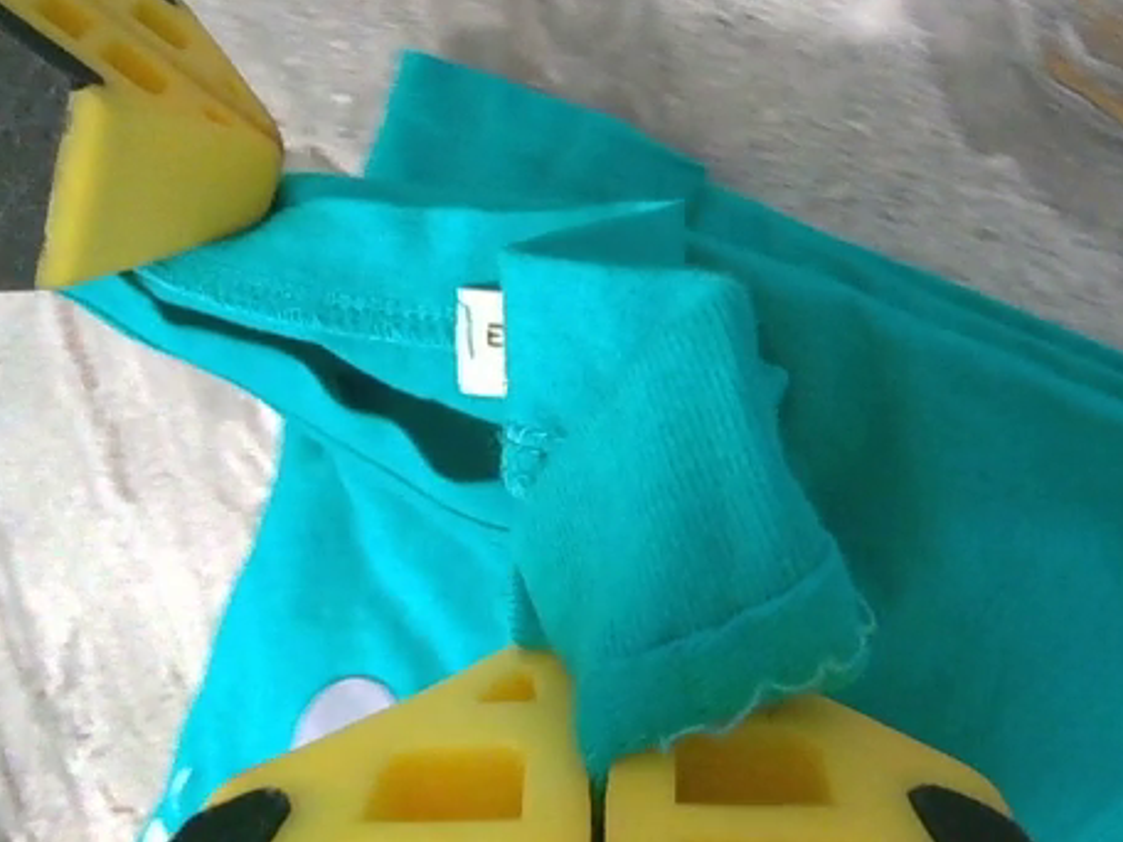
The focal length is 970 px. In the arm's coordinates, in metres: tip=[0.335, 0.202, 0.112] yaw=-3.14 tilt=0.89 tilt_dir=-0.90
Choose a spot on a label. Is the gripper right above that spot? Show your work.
Label: pixel (478, 306)
Going straight down, the gripper lands at: (927, 611)
Gap right in the picture ~ -0.038 m
Gap up in the picture ~ 0.048 m
Picture right, in the arm's axes = (cos(yaw), sin(yaw)) = (cos(-3.14), sin(-3.14)) = (-1.000, -0.002)
Picture up, in the arm's axes = (-sin(yaw), cos(yaw)) = (0.002, -1.000)
Move = gap right * picture right + gap up * picture up = -0.038 * (-1.000, -0.002) + 0.048 * (0.002, -1.000) = (0.038, -0.048) m
New position = tip + move = (0.335, 0.202) + (0.038, -0.048) = (0.373, 0.154) m
Distance to move = sqrt(0.038**2 + (-0.048)**2) = 0.061 m
Lined up (within 0.02 m)? 0.061 >= 0.02, so no
